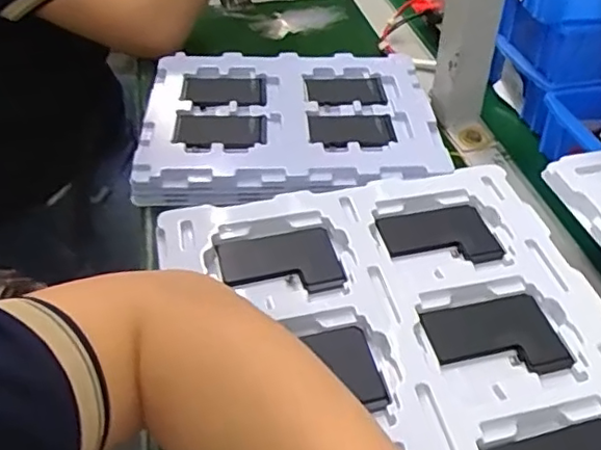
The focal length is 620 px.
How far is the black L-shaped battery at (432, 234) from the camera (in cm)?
46.1
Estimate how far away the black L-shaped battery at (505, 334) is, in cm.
39.1
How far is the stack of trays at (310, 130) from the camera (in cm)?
60.4
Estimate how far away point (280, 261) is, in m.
0.43
